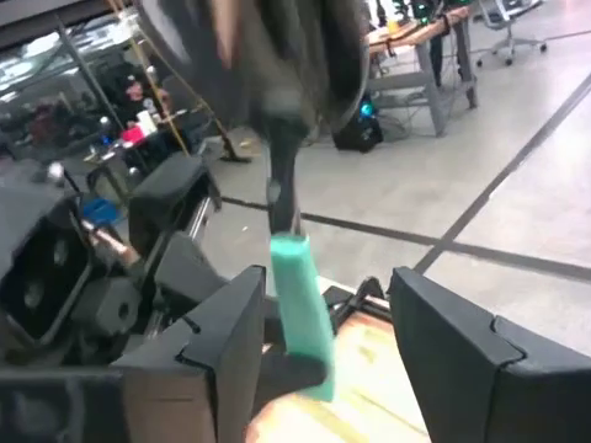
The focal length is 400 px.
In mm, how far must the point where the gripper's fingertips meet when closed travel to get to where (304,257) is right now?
26

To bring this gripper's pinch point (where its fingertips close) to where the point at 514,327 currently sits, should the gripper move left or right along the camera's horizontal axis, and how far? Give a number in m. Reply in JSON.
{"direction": "right", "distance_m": 0.028}

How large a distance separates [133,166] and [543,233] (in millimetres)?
3804

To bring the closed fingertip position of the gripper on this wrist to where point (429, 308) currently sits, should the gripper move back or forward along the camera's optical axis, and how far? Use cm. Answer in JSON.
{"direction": "back", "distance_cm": 2.7}

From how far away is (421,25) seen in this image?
10.349ft

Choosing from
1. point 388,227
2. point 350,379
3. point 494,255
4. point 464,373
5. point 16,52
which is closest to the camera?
point 464,373

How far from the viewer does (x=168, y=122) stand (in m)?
4.38

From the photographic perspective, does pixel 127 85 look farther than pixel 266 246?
Yes

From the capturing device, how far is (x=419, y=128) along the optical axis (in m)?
3.67

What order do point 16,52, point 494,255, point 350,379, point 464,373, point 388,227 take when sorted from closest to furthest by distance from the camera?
point 464,373
point 350,379
point 494,255
point 388,227
point 16,52

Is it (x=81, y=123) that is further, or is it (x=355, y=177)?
(x=81, y=123)

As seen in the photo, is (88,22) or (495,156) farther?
(88,22)

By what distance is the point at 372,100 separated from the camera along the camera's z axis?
3676mm

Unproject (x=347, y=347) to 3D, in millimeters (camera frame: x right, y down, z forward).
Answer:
(91, 220, 698)

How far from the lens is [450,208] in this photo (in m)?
2.47

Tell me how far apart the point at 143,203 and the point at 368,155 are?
3.59m

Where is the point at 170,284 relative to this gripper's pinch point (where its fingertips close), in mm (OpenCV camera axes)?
(-64, 9, 61)

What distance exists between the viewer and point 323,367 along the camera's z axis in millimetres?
156

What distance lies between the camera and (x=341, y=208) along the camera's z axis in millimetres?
3004

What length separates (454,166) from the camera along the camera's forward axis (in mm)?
2875

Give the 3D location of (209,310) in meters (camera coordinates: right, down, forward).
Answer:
(-0.017, 0.017, 0.078)

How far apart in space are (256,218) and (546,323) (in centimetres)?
242.2

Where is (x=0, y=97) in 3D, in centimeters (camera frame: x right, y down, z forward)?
(-304.8, -127.8, 412.0)

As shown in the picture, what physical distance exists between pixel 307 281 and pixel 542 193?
252.2 cm

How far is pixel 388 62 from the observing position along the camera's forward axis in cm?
359.2

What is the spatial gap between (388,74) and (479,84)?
1251 millimetres

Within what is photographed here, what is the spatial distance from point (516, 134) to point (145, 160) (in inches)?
139.55
